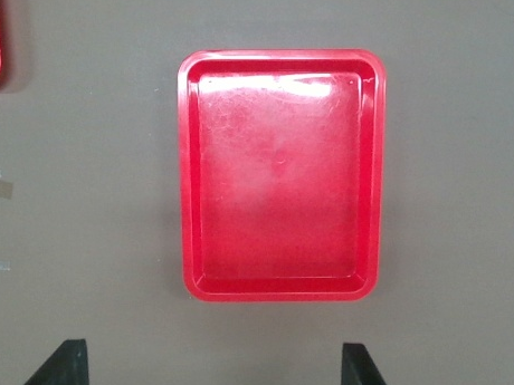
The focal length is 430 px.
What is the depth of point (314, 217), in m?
0.604
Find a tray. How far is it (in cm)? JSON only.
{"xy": [190, 176], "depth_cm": 56.7}
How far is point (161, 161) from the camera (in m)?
0.592
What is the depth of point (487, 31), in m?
0.564
